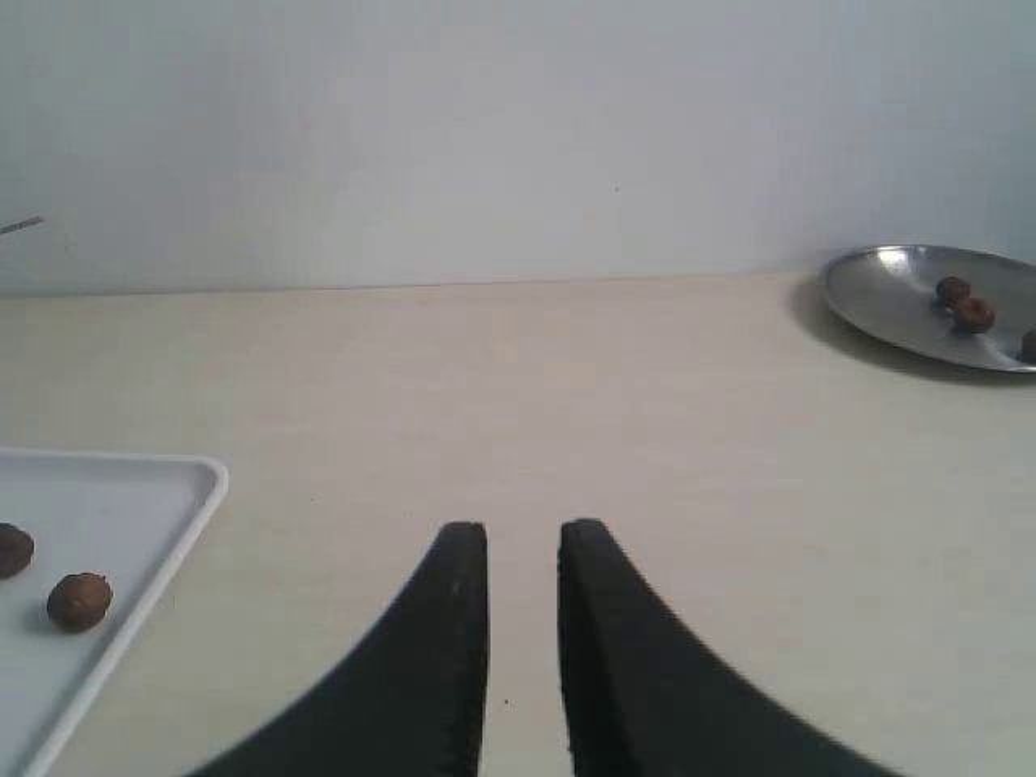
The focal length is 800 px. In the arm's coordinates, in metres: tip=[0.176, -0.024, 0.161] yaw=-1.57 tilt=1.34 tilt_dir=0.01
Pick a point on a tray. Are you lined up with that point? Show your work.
Tray: at (123, 518)
Where the gripper would land if lowered straight down: below the picture
Offset right in the picture ≈ -0.210 m
Offset up in the picture ≈ 0.228 m
Picture right, in the arm's axes = (cos(yaw), sin(yaw)) = (cos(-1.57), sin(-1.57)) = (0.001, -1.000)
Picture up, in the arm's axes = (-sin(yaw), cos(yaw)) = (1.000, 0.001)
Move = offset right · picture right + offset up · picture up = -0.210 · (0.001, -1.000) + 0.228 · (1.000, 0.001) = (0.228, 0.210) m
Goal = tip + move = (0.176, -0.024) + (0.228, 0.210) = (0.404, 0.186) m
Length of the move = √(0.228² + 0.210²) = 0.310 m
Lined up (within 0.02 m)? 0.310 ≥ 0.02, so no
